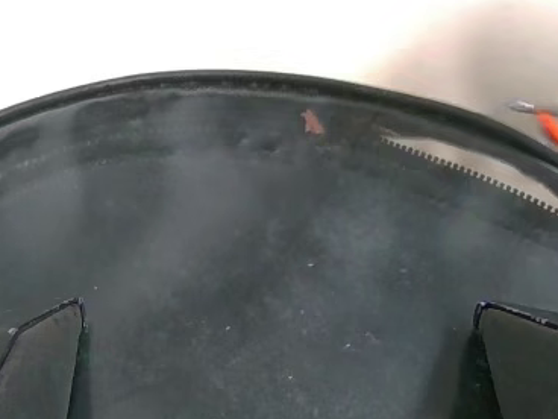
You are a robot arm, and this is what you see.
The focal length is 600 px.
Prompt: Compared with the surface at x=234, y=255, is the surface at x=49, y=325 closer to the camera? Return a boolean.
Response: True

Prompt: I wonder if the surface at x=164, y=345 is further away from the camera than the surface at x=111, y=172. Return a boolean.
Response: False

Prompt: Give the depth of the surface at x=285, y=412 relative to the camera. (Unit: millimetres) No need to be exact. Number only.
Response: 97

Prompt: Measure how far the surface at x=111, y=378 and the surface at x=285, y=412 are from each other. (Unit: millimetres) No need to be exact. Number only.
Response: 30

